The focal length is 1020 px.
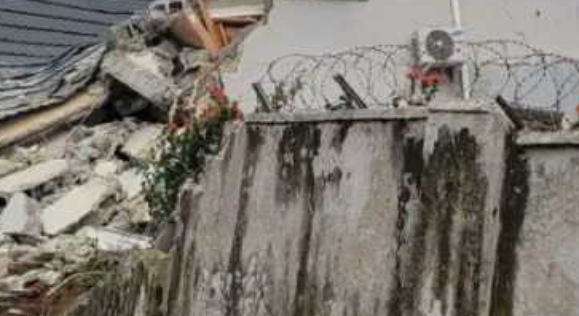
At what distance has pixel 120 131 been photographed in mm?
12375

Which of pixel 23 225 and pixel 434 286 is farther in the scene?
pixel 23 225

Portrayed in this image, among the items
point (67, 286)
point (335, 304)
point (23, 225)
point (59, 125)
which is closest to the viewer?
point (335, 304)

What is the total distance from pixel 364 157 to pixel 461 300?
2.84ft

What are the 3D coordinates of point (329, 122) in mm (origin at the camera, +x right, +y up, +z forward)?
(188, 169, 4776)

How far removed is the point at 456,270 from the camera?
3.99 metres

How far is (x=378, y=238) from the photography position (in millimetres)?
4395

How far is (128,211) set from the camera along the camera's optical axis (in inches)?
417

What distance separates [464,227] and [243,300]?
1523mm

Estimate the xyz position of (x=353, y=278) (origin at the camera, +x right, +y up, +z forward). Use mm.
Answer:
(281, -527, 4495)

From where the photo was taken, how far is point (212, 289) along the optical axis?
5.36 m

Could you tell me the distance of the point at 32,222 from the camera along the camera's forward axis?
10454mm

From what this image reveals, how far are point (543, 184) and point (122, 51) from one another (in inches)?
382

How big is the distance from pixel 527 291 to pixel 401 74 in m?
9.74

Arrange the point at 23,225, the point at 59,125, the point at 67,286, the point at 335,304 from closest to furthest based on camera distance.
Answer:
the point at 335,304 → the point at 67,286 → the point at 23,225 → the point at 59,125

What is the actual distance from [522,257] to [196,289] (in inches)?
85.6

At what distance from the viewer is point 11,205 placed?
35.1ft

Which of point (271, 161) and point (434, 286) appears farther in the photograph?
point (271, 161)

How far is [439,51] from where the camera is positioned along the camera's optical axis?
13.2m

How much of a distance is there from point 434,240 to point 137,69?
8.87 m

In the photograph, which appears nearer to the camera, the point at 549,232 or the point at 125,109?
the point at 549,232

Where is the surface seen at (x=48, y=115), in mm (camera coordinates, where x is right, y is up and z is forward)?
(-2989, 529, 12719)

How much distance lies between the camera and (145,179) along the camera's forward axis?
10204mm
